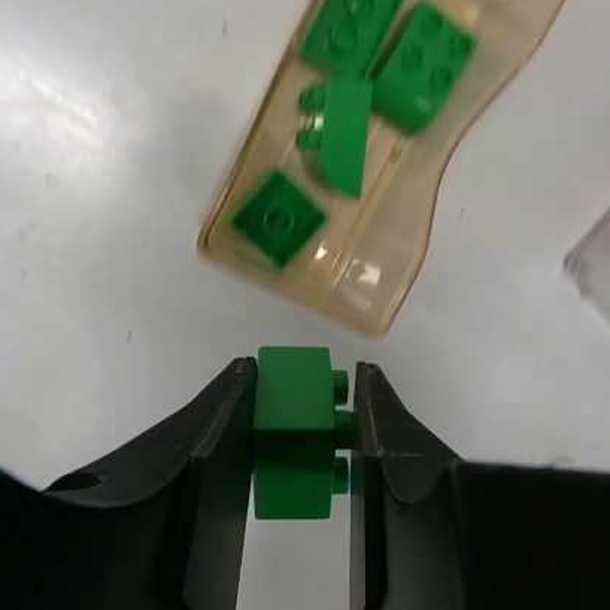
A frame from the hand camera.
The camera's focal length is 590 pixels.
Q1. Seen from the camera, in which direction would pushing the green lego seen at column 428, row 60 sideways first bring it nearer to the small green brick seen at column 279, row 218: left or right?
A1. Left

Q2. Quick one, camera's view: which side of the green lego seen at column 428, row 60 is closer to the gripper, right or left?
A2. Left

